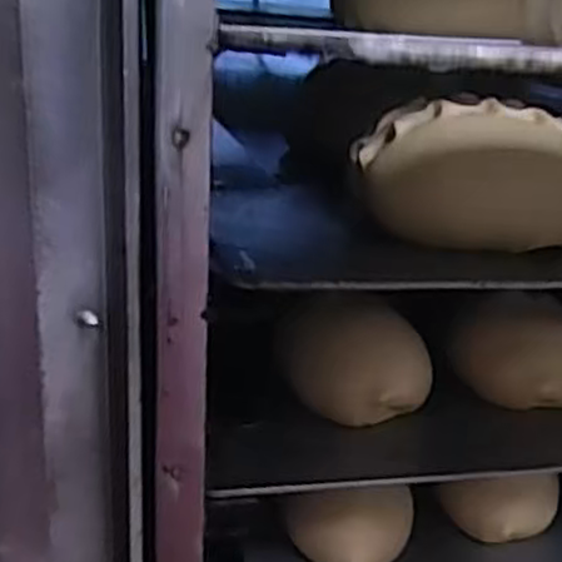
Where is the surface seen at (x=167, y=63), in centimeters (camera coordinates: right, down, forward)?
(-5.3, -10.3, 43.9)

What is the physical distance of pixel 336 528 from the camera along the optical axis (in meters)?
0.717

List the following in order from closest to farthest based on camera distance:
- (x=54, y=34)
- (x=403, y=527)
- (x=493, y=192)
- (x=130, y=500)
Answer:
(x=54, y=34)
(x=130, y=500)
(x=493, y=192)
(x=403, y=527)

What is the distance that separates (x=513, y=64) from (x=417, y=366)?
0.466 meters

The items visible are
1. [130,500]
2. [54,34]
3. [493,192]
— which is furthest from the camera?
[493,192]

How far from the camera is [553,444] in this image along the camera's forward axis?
0.699 m

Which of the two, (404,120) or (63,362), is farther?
(404,120)

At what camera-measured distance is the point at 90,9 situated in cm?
42.5

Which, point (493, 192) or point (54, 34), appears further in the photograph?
point (493, 192)

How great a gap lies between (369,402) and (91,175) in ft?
0.987

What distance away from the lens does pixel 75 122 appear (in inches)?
16.97

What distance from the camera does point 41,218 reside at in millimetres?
426

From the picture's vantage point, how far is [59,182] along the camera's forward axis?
42.9 cm

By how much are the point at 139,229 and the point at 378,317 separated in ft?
0.976

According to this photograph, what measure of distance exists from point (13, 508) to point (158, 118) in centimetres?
23.9

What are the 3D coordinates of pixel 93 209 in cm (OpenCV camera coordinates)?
(-9.1, -3.4, 44.7)

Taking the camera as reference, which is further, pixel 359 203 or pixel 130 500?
pixel 359 203

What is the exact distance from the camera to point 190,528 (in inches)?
20.43

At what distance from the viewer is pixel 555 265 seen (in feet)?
2.244

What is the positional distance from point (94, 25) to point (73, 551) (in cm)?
27.6

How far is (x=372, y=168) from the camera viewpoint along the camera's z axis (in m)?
0.670

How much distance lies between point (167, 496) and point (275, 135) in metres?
0.638

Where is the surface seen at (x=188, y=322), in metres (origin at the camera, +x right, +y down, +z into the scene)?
(-0.049, 0.022, 0.479)
